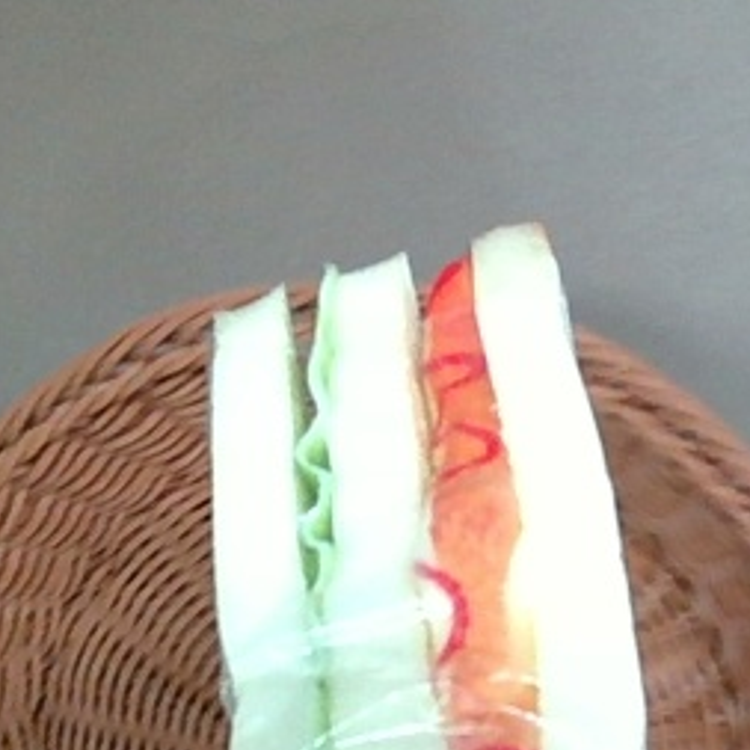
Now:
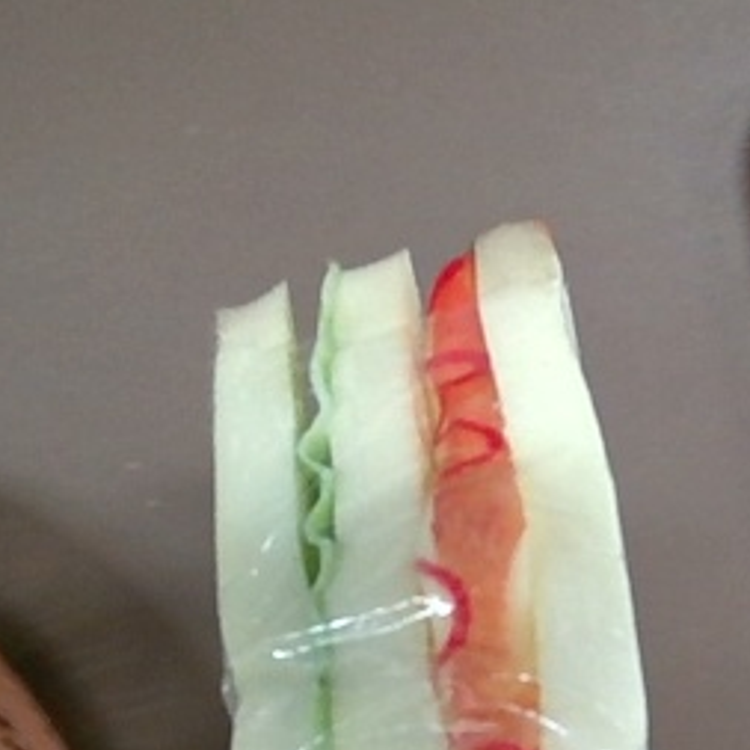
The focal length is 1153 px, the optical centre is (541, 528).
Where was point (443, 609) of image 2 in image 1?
moved
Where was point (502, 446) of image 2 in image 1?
moved
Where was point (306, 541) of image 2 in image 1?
moved
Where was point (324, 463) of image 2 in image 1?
moved
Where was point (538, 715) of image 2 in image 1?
moved
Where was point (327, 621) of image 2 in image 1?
moved
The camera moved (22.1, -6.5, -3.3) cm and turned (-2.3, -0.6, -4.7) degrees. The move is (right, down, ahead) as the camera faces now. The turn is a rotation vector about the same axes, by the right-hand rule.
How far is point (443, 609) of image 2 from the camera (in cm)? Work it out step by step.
Same point in image 1: it moved, so can't triangulate
Estimated depth ≈ 13.7 cm
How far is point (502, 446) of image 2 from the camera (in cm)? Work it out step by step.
Same point in image 1: it moved, so can't triangulate
Estimated depth ≈ 15.1 cm
